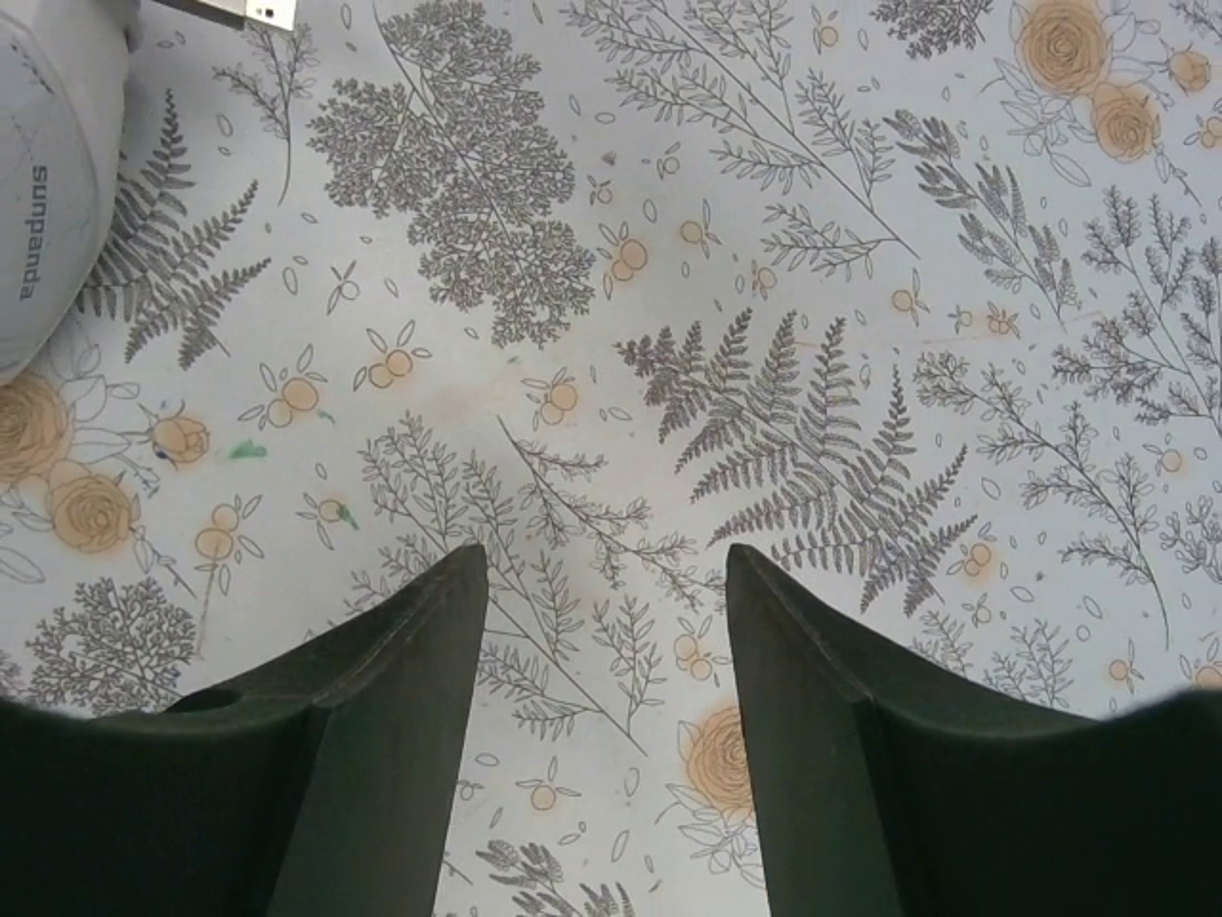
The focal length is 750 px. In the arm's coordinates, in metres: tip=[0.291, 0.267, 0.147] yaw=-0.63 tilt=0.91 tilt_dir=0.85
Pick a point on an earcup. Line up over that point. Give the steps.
Earcup: at (48, 172)
Going straight down, the gripper lands at: (568, 531)
Offset right in the picture ~ -0.136 m
Offset up in the picture ~ 0.095 m
Picture right, in the arm's axes = (cos(yaw), sin(yaw)) = (cos(-0.63), sin(-0.63)) = (0.808, -0.589)
Picture up, in the arm's axes = (-sin(yaw), cos(yaw)) = (0.589, 0.808)
Move = offset right * picture right + offset up * picture up = -0.136 * (0.808, -0.589) + 0.095 * (0.589, 0.808) = (-0.054, 0.157) m
Goal = tip + move = (0.291, 0.267) + (-0.054, 0.157) = (0.237, 0.424) m
Length of the move = sqrt((-0.054)**2 + 0.157**2) = 0.166 m
Already lined up (within 0.02 m)? 0.166 >= 0.02, so no
